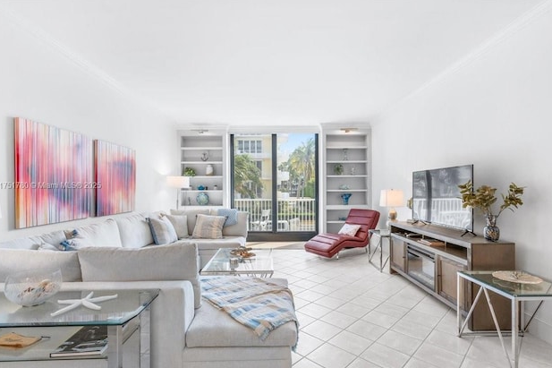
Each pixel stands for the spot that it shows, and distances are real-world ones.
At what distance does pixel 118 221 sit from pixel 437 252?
12.3ft

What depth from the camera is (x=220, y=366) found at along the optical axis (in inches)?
66.1

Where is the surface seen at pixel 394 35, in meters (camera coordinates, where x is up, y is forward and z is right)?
(1.38, 2.73, 1.11)

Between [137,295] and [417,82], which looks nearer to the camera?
[137,295]

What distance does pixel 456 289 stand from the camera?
8.96 ft

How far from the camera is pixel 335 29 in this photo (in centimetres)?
262

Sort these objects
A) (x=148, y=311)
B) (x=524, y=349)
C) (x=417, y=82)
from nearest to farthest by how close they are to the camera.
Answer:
(x=148, y=311) → (x=524, y=349) → (x=417, y=82)

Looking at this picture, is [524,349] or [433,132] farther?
[433,132]

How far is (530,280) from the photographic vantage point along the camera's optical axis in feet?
6.85

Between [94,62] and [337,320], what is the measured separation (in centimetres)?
377

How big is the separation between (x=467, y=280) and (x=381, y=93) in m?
2.91

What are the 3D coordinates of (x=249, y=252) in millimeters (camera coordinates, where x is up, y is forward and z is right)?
(-842, 3579, -333)

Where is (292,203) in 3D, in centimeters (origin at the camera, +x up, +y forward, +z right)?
(-47, 687, 38)

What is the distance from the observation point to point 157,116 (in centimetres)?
543

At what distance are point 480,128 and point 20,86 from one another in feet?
14.5

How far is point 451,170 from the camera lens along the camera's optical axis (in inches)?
128

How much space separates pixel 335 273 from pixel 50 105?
158 inches

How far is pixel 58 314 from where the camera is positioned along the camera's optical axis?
1.35m

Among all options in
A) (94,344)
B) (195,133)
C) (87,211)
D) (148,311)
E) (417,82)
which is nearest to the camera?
(94,344)

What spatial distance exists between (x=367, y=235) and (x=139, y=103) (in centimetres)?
450

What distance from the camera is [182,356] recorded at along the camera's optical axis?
1.66m

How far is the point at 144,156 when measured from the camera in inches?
196

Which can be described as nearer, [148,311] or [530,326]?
[148,311]
